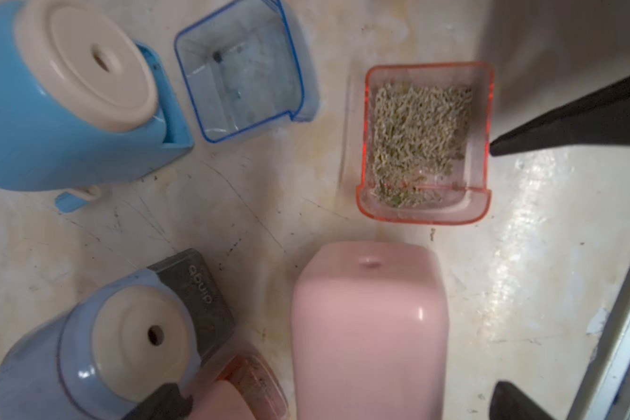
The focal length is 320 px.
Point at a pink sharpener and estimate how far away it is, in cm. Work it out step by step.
Pixel: (371, 302)
Edge pixels: (292, 350), (445, 360)
Size in pixels = √((445 - 292)² + (360 - 350)²) = 153 px
Actual size ≈ 5.2 cm
Depth = focal length × actual size / size in pixels = 320 × 5.2 / 153 = 10.9 cm
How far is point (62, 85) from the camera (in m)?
0.108
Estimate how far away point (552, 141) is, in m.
0.113
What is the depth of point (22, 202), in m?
0.226
